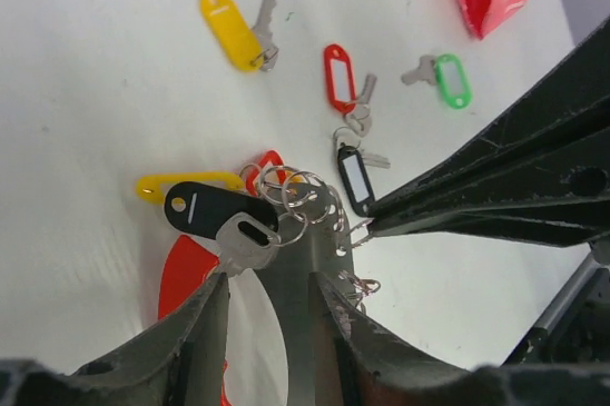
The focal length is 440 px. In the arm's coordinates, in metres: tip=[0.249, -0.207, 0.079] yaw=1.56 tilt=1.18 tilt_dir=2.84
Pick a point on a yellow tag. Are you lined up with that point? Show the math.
Yellow tag: at (151, 188)
Spot straight below the gripper: (182, 292)
Error right in the image ≈ -0.020 m
Error up in the image ≈ 0.047 m
Image right, in the arm's axes = (cos(yaw), sin(yaw)) = (cos(1.56), sin(1.56)) = (0.011, 1.000)
Image up, in the arm's axes = (-sin(yaw), cos(yaw)) = (-1.000, 0.011)
Move = error right * image right + error up * image up = -0.020 * (0.011, 1.000) + 0.047 * (-1.000, 0.011) = (-0.047, -0.019) m
New position = tip + move = (0.249, -0.207) + (-0.047, -0.019) = (0.202, -0.226) m
Distance to move = sqrt((-0.047)^2 + (-0.019)^2) = 0.051 m
Lined up (within 0.02 m)? 0.051 >= 0.02, so no
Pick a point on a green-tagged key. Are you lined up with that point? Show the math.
Green-tagged key: at (446, 78)
Spot straight below the gripper: (182, 292)
Error right in the image ≈ 0.220 m
Error up in the image ≈ 0.179 m
Image right, in the arm's axes = (cos(yaw), sin(yaw)) = (cos(1.56), sin(1.56)) = (0.011, 1.000)
Image up, in the arm's axes = (-sin(yaw), cos(yaw)) = (-1.000, 0.011)
Move = error right * image right + error up * image up = 0.220 * (0.011, 1.000) + 0.179 * (-1.000, 0.011) = (-0.177, 0.222) m
New position = tip + move = (0.249, -0.207) + (-0.177, 0.222) = (0.072, 0.015) m
Distance to move = sqrt((-0.177)^2 + 0.222^2) = 0.284 m
Lined up (within 0.02 m)? 0.284 >= 0.02, so no
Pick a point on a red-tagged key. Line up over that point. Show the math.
Red-tagged key: at (342, 79)
Spot straight below the gripper: (182, 292)
Error right in the image ≈ 0.104 m
Error up in the image ≈ 0.142 m
Image right, in the arm's axes = (cos(yaw), sin(yaw)) = (cos(1.56), sin(1.56)) = (0.011, 1.000)
Image up, in the arm's axes = (-sin(yaw), cos(yaw)) = (-1.000, 0.011)
Move = error right * image right + error up * image up = 0.104 * (0.011, 1.000) + 0.142 * (-1.000, 0.011) = (-0.141, 0.106) m
New position = tip + move = (0.249, -0.207) + (-0.141, 0.106) = (0.108, -0.101) m
Distance to move = sqrt((-0.141)^2 + 0.106^2) = 0.176 m
Already lined up (within 0.02 m)? 0.176 >= 0.02, so no
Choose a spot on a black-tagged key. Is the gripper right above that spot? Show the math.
Black-tagged key: at (203, 209)
Spot straight below the gripper: (182, 292)
Error right in the image ≈ -0.008 m (as if seen from straight overhead; perspective puts the point's pixel right of the landing spot)
Error up in the image ≈ 0.031 m
Image right, in the arm's axes = (cos(yaw), sin(yaw)) = (cos(1.56), sin(1.56)) = (0.011, 1.000)
Image up, in the arm's axes = (-sin(yaw), cos(yaw)) = (-1.000, 0.011)
Move = error right * image right + error up * image up = -0.008 * (0.011, 1.000) + 0.031 * (-1.000, 0.011) = (-0.031, -0.008) m
New position = tip + move = (0.249, -0.207) + (-0.031, -0.008) = (0.218, -0.215) m
Distance to move = sqrt((-0.031)^2 + (-0.008)^2) = 0.032 m
Lined up (within 0.02 m)? 0.032 >= 0.02, so no
